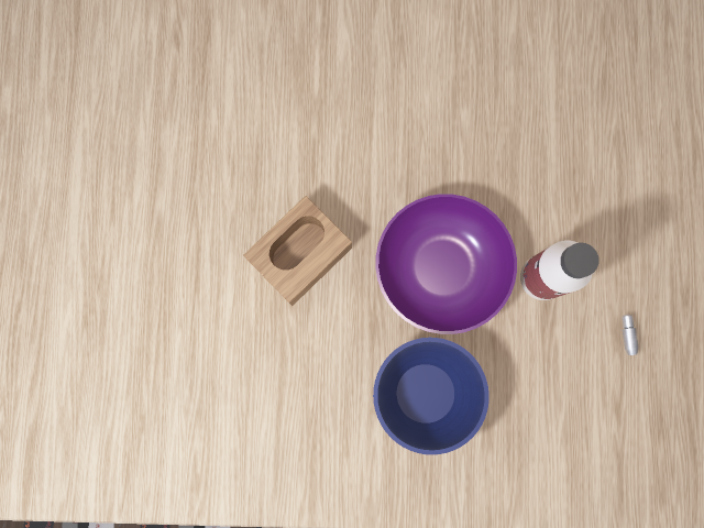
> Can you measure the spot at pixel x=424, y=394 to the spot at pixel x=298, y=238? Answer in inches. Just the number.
8.1
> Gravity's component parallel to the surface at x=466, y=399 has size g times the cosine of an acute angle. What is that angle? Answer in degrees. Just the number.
28
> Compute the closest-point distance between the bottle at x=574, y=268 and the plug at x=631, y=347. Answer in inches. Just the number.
2.5
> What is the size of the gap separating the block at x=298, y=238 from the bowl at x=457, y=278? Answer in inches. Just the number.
1.0
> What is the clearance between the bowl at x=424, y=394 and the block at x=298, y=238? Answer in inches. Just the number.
4.1
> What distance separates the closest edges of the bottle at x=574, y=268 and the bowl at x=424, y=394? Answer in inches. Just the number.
3.6
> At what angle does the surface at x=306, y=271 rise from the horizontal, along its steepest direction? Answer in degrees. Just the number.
0
